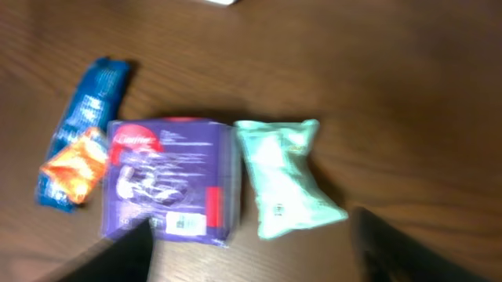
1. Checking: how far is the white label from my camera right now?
about 9.3 inches
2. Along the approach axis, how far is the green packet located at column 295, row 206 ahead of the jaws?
about 4.8 inches
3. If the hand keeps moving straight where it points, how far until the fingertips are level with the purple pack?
about 5.2 inches
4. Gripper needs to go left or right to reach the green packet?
right
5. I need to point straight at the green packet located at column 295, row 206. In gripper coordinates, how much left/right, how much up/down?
1.7 inches right; 3.4 inches down
